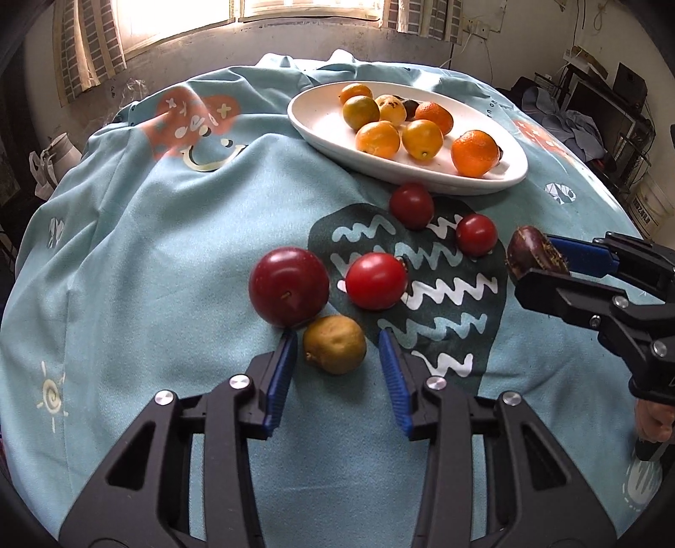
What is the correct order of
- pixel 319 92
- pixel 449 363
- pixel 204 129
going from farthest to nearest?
pixel 319 92 → pixel 204 129 → pixel 449 363

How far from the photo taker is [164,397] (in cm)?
6.3

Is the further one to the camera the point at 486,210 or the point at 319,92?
the point at 319,92

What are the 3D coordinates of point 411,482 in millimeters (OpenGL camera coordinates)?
(34, -98, -84)

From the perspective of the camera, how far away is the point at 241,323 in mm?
126

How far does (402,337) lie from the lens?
0.422 ft

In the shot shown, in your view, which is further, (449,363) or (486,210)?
(486,210)

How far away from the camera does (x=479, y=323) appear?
0.442 ft

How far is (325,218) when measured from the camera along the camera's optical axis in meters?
0.169

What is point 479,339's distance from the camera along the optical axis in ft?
0.422

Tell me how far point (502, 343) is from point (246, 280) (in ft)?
0.506

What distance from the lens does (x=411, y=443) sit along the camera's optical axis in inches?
3.77

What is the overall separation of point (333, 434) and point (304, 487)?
30mm

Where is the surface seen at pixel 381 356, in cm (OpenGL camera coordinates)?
(2.0, -4.1, -11.4)

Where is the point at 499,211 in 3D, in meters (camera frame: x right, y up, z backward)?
(0.139, 0.048, -0.188)

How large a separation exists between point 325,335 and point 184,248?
0.358 ft

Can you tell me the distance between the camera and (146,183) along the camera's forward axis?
0.156m

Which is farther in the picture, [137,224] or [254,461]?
[137,224]

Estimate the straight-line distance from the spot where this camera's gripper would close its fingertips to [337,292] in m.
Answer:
0.023

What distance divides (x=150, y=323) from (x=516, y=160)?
33.7 centimetres

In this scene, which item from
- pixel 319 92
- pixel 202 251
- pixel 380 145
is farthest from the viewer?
pixel 319 92

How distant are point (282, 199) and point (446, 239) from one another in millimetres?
120

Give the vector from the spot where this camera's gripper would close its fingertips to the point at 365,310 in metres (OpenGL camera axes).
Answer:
(0.015, 0.012, -0.005)

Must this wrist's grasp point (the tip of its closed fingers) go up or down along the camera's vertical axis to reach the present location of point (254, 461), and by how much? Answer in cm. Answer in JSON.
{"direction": "down", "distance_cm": 5.3}

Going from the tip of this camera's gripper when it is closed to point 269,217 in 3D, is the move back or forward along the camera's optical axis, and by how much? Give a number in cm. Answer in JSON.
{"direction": "forward", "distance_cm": 3.8}

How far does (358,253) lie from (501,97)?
58.5cm

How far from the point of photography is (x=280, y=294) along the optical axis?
4.24 inches
